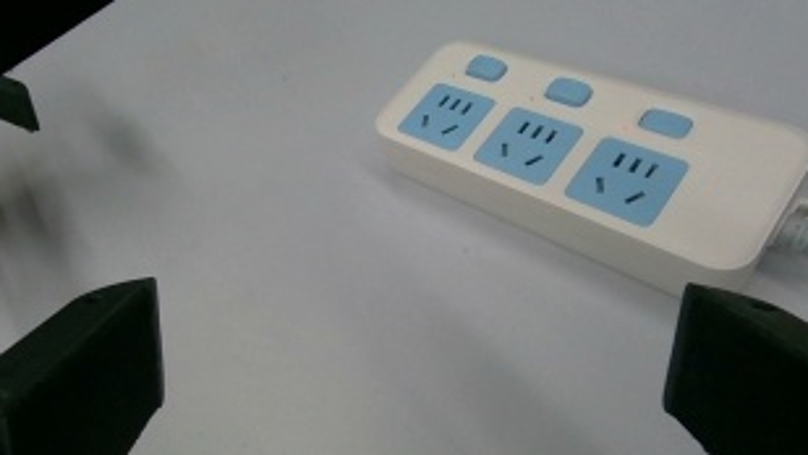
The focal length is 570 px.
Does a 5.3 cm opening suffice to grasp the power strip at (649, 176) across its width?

Nope.

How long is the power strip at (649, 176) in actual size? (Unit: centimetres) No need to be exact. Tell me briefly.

The object referred to as the power strip at (649, 176) is roughly 16 cm long.

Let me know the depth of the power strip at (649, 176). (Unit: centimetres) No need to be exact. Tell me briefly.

The distance between the lens and the power strip at (649, 176) is 22 cm.

